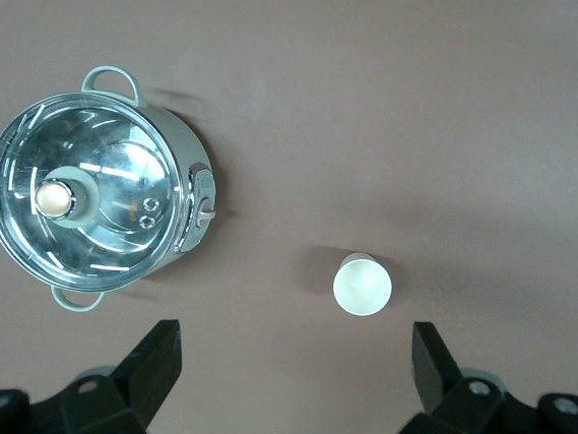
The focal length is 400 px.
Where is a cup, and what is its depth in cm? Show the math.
Location: (362, 282)
Opposite edges: (340, 265), (382, 307)
Size in pixels = sqrt((382 - 340)^2 + (307 - 265)^2) = 59 px
True size: about 7.7 cm
Distance from the camera = focal length * true size / size in pixels = 400 * 7.7 / 59 = 52.2 cm
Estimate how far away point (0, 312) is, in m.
0.630
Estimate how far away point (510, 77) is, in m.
0.572
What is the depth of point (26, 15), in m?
0.586
